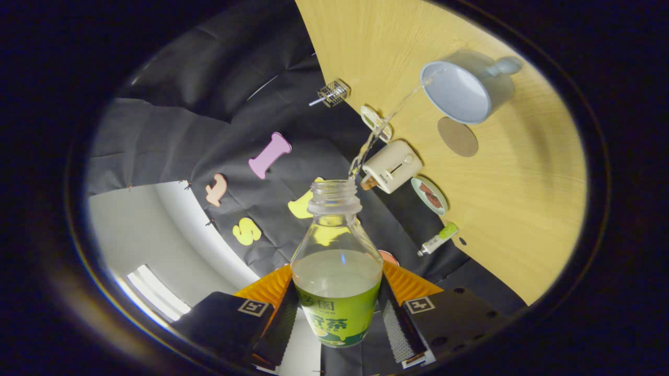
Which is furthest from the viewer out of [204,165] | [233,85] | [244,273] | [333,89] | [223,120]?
[244,273]

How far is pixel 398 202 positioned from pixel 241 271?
5.073 ft

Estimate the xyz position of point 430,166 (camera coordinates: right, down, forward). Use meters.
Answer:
(0.330, -0.101, 0.538)

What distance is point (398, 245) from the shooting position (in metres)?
0.841

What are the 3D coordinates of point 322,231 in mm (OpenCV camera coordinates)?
(-10, 28, 101)

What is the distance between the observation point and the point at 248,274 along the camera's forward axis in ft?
4.015

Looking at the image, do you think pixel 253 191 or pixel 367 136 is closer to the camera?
pixel 367 136

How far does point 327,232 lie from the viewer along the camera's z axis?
0.100m

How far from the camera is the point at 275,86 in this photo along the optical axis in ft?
2.582

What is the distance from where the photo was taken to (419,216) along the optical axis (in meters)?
0.783

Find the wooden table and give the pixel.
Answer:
(522, 198)

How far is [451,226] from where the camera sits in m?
0.591

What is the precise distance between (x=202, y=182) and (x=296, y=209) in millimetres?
938

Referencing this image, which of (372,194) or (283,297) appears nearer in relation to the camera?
(283,297)

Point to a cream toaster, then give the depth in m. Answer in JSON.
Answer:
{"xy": [392, 166], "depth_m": 0.490}

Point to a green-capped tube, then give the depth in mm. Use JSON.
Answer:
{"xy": [439, 238], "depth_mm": 565}

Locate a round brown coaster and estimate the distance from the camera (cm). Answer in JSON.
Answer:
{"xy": [458, 137], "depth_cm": 30.3}

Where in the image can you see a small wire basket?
(332,94)

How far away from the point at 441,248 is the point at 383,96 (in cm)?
90.9

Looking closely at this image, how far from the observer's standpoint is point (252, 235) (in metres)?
1.069

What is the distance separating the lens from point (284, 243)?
3.349 feet

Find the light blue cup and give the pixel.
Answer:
[462,89]
